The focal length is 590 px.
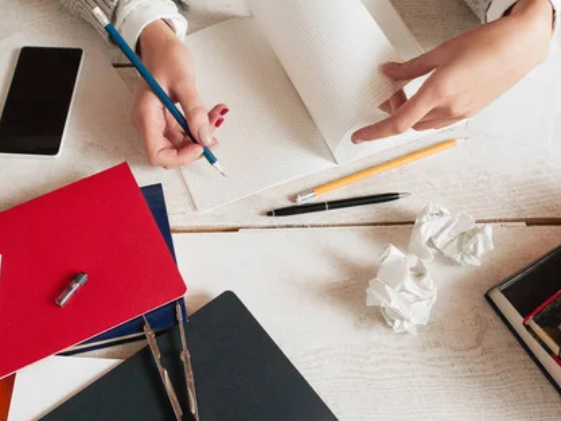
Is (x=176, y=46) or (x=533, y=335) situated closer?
(x=533, y=335)

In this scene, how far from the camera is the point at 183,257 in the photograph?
64 cm

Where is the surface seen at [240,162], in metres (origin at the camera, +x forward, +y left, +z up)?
(0.68, 0.05, 0.06)

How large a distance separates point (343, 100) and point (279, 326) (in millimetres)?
257

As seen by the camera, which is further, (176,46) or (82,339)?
(176,46)

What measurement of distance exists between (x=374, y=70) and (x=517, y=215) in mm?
230

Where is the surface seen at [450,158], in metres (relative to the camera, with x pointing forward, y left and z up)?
(0.71, -0.20, 0.06)

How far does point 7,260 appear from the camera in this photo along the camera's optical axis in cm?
58

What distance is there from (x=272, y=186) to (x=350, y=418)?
0.26 m

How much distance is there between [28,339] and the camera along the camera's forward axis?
1.80 feet

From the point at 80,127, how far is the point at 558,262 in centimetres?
55

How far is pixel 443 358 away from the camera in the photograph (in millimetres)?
602

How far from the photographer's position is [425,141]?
715 mm

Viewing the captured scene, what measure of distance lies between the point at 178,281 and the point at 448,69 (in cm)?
37

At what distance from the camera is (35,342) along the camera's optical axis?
1.79 feet

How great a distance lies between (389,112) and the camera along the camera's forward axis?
0.70 metres

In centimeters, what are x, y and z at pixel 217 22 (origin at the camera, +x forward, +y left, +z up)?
(79, 8, 25)

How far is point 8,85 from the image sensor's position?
0.71 metres

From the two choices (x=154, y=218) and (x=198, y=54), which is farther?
(x=198, y=54)

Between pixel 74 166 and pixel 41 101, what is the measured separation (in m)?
0.09

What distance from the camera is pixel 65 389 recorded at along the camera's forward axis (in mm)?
551
